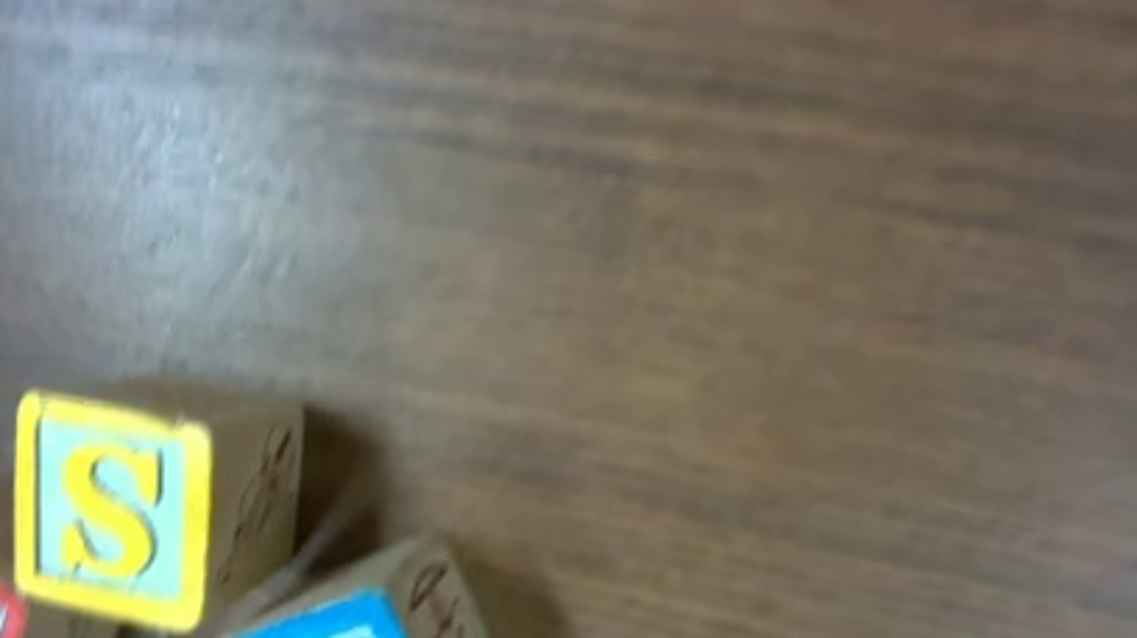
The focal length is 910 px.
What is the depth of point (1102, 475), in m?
0.13
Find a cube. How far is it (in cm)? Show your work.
Pixel: (154, 463)
Endpoints: (16, 492), (294, 518)
Apparent span = sqrt((294 - 16)^2 + (518 - 492)^2) = 279 px
Physical span ≈ 3.9 cm
Depth = focal length * physical span / apparent span = 910 * 3.9 / 279 = 12.7 cm
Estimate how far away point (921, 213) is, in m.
0.12
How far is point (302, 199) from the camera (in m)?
0.14
